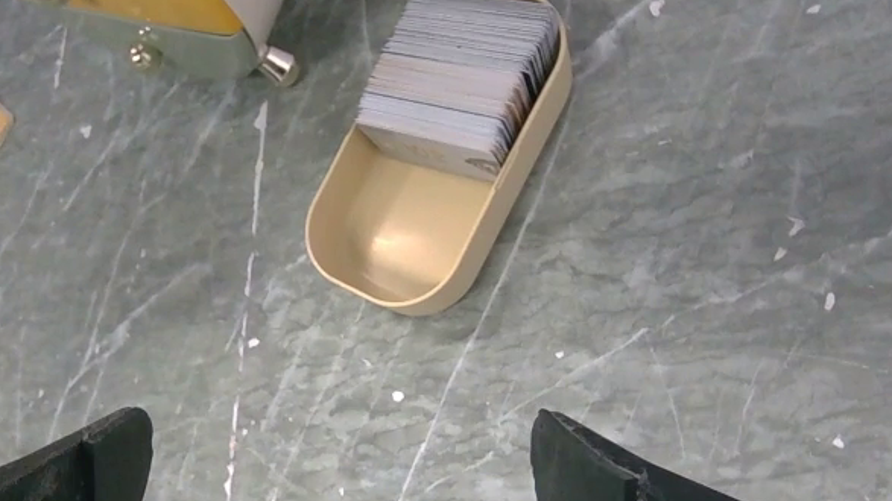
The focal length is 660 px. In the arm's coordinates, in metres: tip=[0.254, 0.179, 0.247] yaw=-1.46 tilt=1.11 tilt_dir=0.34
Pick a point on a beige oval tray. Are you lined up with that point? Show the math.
Beige oval tray: pixel (403, 219)
Spot straight below the gripper: (539, 454)
Offset right in the image ~ -0.075 m
Offset up in the image ~ 0.145 m
Image right, in the arm's axes = (cos(yaw), sin(yaw)) = (cos(-1.46), sin(-1.46)) = (0.111, -0.994)
Image up, in the arm's axes = (-sin(yaw), cos(yaw)) = (0.994, 0.111)
Move = offset right * image right + offset up * image up = -0.075 * (0.111, -0.994) + 0.145 * (0.994, 0.111) = (0.136, 0.091) m
Target = tip + move = (0.254, 0.179) + (0.136, 0.091) = (0.390, 0.270) m
Distance to move = sqrt(0.136**2 + 0.091**2) = 0.164 m
Lined up (within 0.02 m)? 0.164 >= 0.02, so no
